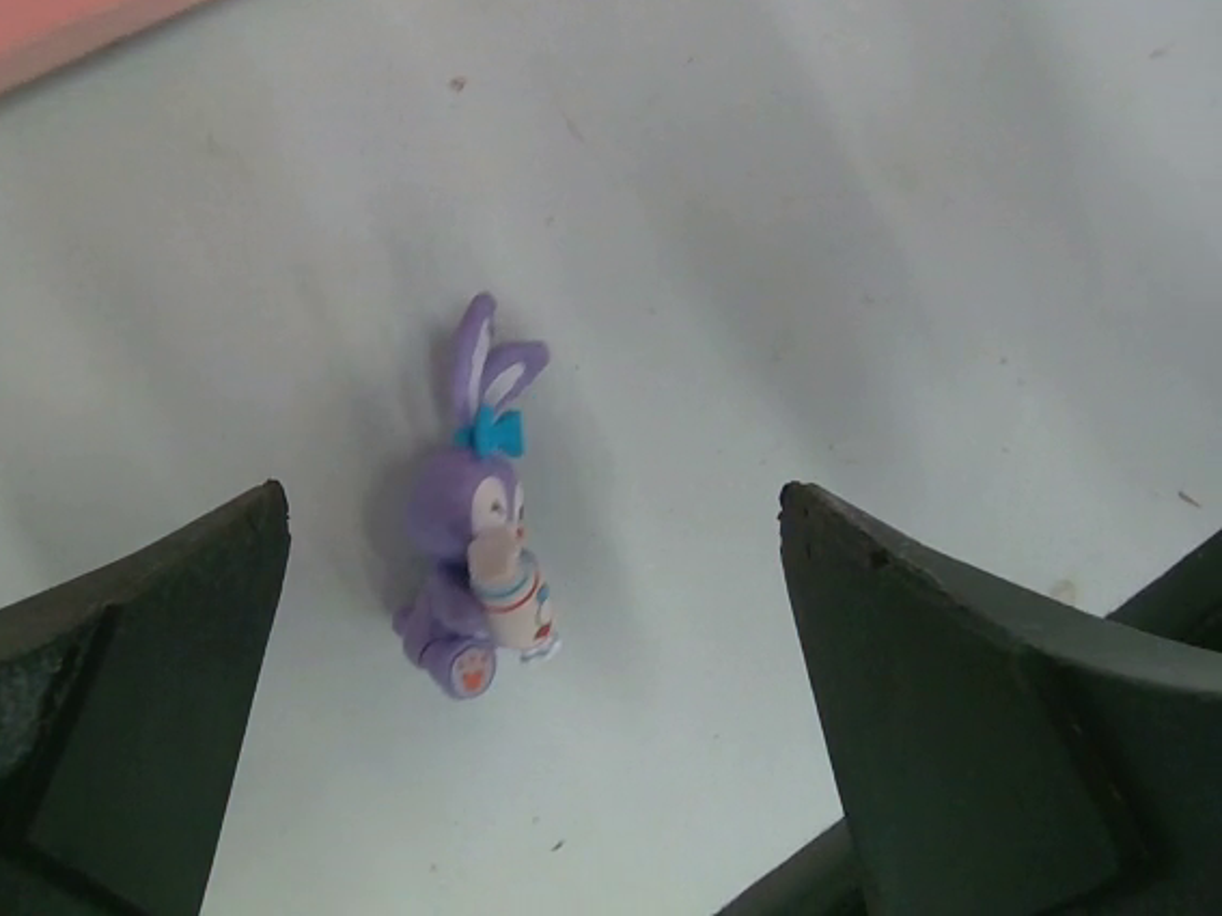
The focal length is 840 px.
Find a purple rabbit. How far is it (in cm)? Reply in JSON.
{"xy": [468, 494], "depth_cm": 20.0}
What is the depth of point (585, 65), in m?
0.250
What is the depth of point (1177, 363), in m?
0.302
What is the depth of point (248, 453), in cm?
21.7
